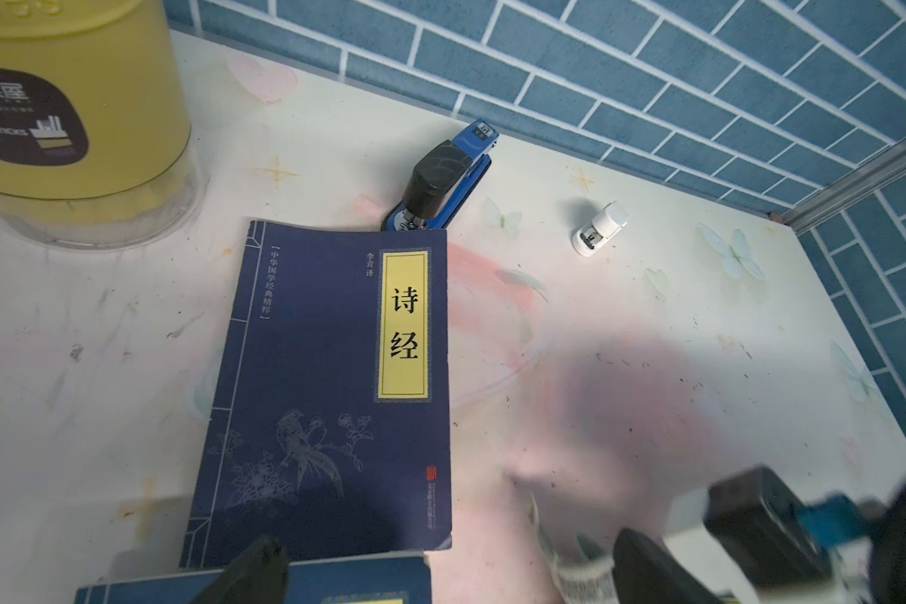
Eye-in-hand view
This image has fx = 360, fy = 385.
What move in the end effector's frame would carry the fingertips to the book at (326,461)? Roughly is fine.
Left: 3 inches, then down: 2 inches, then forward: 3 inches

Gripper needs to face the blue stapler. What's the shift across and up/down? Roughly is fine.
Left: 0 inches, then up: 3 inches

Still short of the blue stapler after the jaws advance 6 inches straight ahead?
Yes

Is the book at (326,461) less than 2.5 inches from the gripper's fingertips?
No

